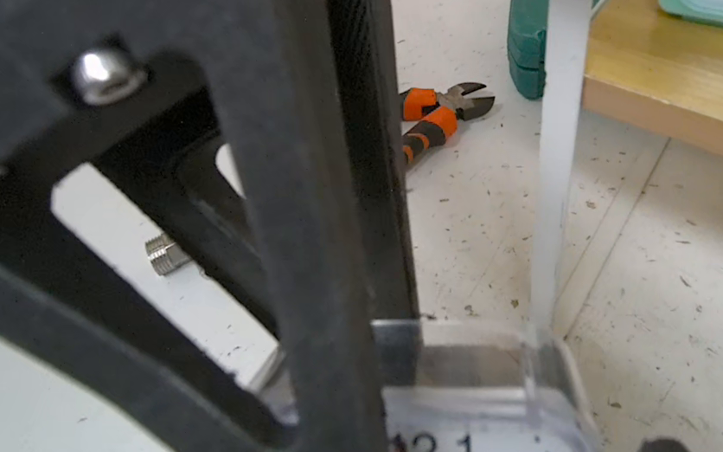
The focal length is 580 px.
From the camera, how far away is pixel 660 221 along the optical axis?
0.323 m

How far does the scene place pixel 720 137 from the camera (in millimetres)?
146

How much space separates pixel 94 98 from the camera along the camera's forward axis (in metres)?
0.061

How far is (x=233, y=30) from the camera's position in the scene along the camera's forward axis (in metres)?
0.056

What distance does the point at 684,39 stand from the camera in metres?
0.165

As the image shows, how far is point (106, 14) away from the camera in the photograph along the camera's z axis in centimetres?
5.6

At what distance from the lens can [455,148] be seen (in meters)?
0.383

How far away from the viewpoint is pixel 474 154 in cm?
37.8

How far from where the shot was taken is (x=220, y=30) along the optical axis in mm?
56
